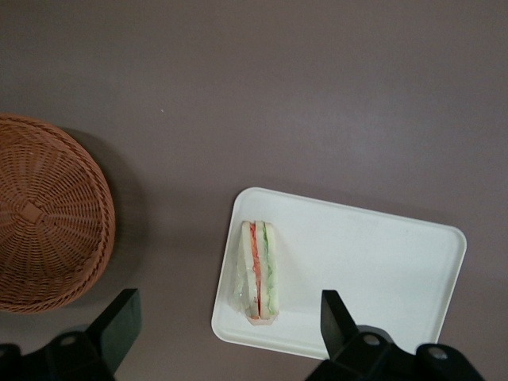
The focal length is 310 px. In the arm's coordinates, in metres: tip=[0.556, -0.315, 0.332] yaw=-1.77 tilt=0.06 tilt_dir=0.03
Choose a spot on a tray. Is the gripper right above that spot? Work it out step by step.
Tray: pixel (382, 269)
Going straight down, the gripper lands at: (250, 205)
Offset right in the image ≈ 0.215 m
Offset up in the image ≈ -0.109 m
Image right, in the arm's axes = (cos(yaw), sin(yaw)) = (cos(-1.77), sin(-1.77)) = (-0.198, -0.980)
Image up, in the arm's axes = (-sin(yaw), cos(yaw)) = (0.980, -0.198)
Move = offset right × image right + offset up × image up = 0.215 × (-0.198, -0.980) + (-0.109) × (0.980, -0.198) = (-0.149, -0.189) m
New position = tip + move = (0.556, -0.315) + (-0.149, -0.189) = (0.407, -0.504) m
Length of the move = √((-0.149)² + (-0.189)²) = 0.241 m
Lined up (within 0.02 m)? 0.241 ≥ 0.02, so no
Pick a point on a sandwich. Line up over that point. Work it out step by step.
Sandwich: pixel (259, 274)
Going straight down, the gripper lands at: (250, 205)
Offset right in the image ≈ 0.015 m
Offset up in the image ≈ -0.089 m
Image right, in the arm's axes = (cos(yaw), sin(yaw)) = (cos(-1.77), sin(-1.77)) = (-0.198, -0.980)
Image up, in the arm's axes = (-sin(yaw), cos(yaw)) = (0.980, -0.198)
Move = offset right × image right + offset up × image up = 0.015 × (-0.198, -0.980) + (-0.089) × (0.980, -0.198) = (-0.090, 0.003) m
New position = tip + move = (0.556, -0.315) + (-0.090, 0.003) = (0.466, -0.312) m
Length of the move = √((-0.090)² + 0.003²) = 0.090 m
Lined up to begin with (within 0.02 m)? 0.090 ≥ 0.02, so no
